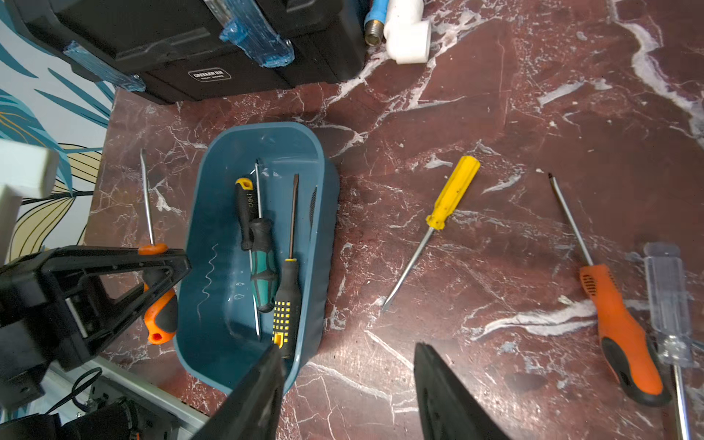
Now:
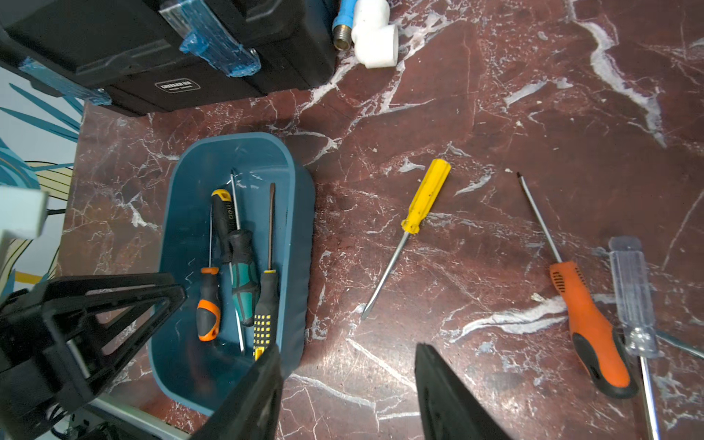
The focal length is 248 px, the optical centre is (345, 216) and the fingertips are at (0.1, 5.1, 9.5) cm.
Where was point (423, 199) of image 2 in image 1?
[450, 195]
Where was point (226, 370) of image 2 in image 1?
[243, 353]
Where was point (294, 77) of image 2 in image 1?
[325, 70]
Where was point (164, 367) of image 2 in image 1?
[186, 346]
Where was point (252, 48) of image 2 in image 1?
[288, 39]
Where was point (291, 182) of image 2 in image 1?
[320, 172]
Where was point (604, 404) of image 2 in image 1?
[632, 412]
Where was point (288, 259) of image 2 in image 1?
[314, 248]
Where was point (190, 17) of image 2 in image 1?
[233, 6]
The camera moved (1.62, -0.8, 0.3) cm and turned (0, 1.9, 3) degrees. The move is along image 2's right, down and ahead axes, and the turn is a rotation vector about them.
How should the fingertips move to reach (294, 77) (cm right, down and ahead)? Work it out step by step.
Same point in image 1: (325, 70)
Lens distortion: small, but non-square pixels can throw off triangulation
Depth ≈ 27.2 cm
Right of the camera ≈ -5.6 cm
Down from the camera ≈ -14.2 cm
Offset = (right, down, depth) − fingertips = (-5.6, -14.2, 27.2) − (0.1, 5.1, 9.5) = (-5.7, -19.3, 17.7) cm
Is that point where the fingertips would close? no
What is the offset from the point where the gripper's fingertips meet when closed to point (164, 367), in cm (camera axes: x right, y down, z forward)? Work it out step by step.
Same point in image 1: (186, 346)
Lens distortion: small
Without the rotation = (186, 346) rotated by (0, -1.9, -3) degrees = (181, 357)
Shift in x = 181 − 164 = 17 px
Pixels from centre = 181 − 345 = -164 px
Depth = (focal length × move right − pixels from centre × move ahead) / shift = (248 × 1.62 − (-164) × 0.3) / 17 = (401.76 − (-49.2)) / 17 = 450.96 / 17 = 26.5 cm
Right of the camera ≈ -19.5 cm
Down from the camera ≈ 15.2 cm
Offset = (right, down, depth) − fingertips = (-19.5, 15.2, 26.5) − (0.1, 5.1, 9.5) = (-19.6, 10.1, 17.0) cm
Is that point where the fingertips would close? no
